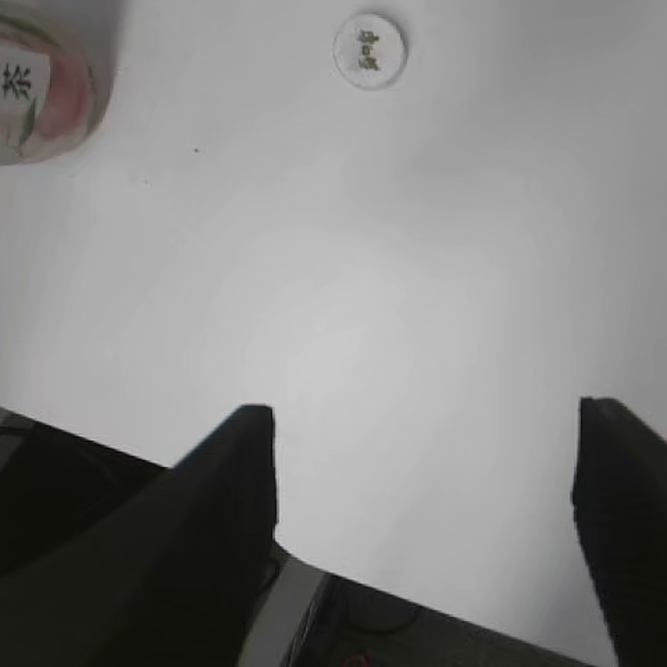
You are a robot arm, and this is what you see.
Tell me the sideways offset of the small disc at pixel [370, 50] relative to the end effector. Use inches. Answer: Left 0.8 inches
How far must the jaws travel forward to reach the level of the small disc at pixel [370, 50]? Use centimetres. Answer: 19.8 centimetres
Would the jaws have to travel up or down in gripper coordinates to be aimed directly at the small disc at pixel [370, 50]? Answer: Up
